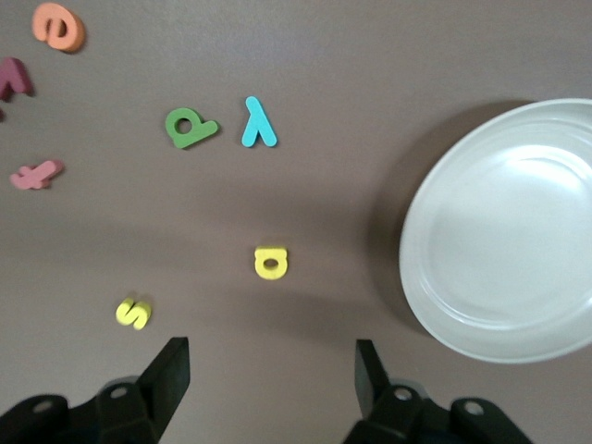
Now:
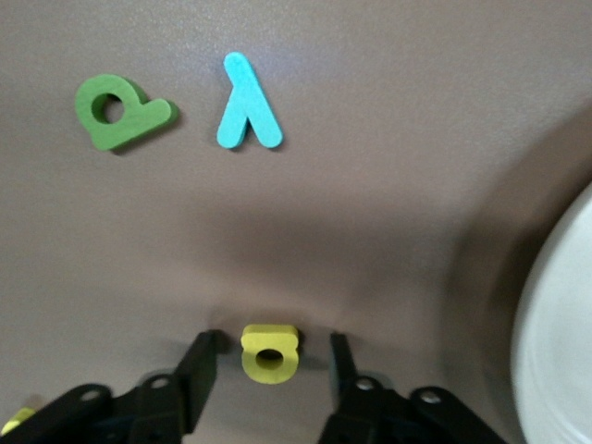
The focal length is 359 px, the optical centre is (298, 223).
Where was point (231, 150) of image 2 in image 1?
[249, 147]
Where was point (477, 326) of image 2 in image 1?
[388, 246]
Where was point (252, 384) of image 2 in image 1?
[260, 279]
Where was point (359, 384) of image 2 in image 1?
on the gripper
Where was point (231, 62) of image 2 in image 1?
[249, 101]
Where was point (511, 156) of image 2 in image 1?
[401, 150]
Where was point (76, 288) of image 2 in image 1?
[161, 225]
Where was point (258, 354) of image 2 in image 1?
[264, 262]
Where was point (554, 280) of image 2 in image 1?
[419, 216]
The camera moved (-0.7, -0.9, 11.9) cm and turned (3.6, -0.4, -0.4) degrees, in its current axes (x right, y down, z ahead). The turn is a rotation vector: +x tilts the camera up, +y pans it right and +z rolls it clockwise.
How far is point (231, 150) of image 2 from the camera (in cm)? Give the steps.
Same point in image 1: (249, 147)
Lens distortion: small
Without the rotation = (249, 147) rotated by (-3.6, 0.4, 0.4) degrees = (253, 170)
Shift in x = 253 − 231 = 22 px
Pixels from centre = 253 − 298 = -45 px
Depth = (focal length × move right − pixels from centre × move ahead) / shift = (359 × (-0.7) − (-45) × 11.9) / 22 = (-251.3 − (-535.5)) / 22 = 284.2 / 22 = 12.9 cm
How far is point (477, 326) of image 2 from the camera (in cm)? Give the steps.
Same point in image 1: (388, 246)
Lens distortion: small
Without the rotation = (388, 246) rotated by (-3.6, 0.4, 0.4) degrees = (391, 269)
Shift in x = 391 − 477 = -86 px
Pixels from centre = 391 − 298 = 93 px
Depth = (focal length × move right − pixels from centre × move ahead) / shift = (359 × (-0.7) − 93 × 11.9) / (-86) = (-251.3 − 1106.7) / (-86) = -1358 / (-86) = 15.8 cm
